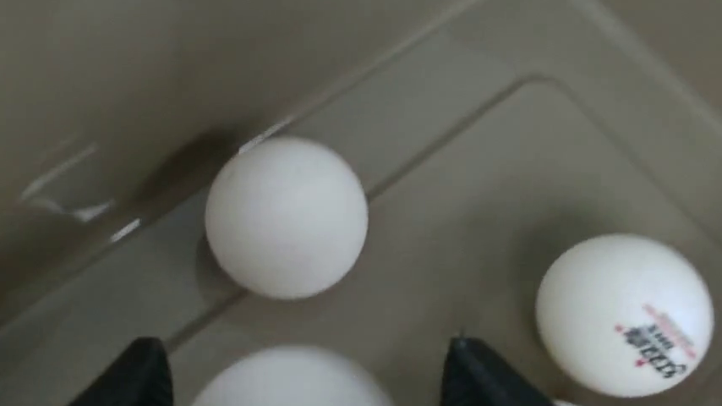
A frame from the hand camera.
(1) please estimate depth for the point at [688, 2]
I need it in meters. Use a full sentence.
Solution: Relative to the camera, the point at [688, 2] sits at a depth of 0.251 m.
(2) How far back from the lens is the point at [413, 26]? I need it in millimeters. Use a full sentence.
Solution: From where the picture was taken, the point at [413, 26] is about 248 mm away.
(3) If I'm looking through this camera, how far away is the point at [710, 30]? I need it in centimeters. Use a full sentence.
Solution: From where the picture was taken, the point at [710, 30] is about 25.1 cm away.
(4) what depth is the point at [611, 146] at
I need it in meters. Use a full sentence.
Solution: The range from the camera to the point at [611, 146] is 0.249 m.
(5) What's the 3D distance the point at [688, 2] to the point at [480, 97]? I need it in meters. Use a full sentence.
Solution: The vector from the point at [688, 2] to the point at [480, 97] has a length of 0.072 m.
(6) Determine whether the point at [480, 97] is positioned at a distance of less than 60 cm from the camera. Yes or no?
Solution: Yes
